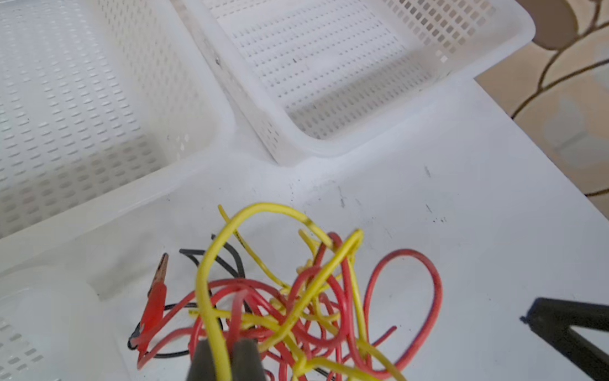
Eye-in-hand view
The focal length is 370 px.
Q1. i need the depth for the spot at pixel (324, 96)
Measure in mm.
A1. 448

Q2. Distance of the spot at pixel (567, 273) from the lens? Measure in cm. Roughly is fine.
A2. 47

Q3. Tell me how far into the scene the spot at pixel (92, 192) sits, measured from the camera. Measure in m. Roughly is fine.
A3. 0.31

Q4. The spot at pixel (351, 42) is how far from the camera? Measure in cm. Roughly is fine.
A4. 50

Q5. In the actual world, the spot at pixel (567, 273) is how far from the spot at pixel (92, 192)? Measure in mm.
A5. 492

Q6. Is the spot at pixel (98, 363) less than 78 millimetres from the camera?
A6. no

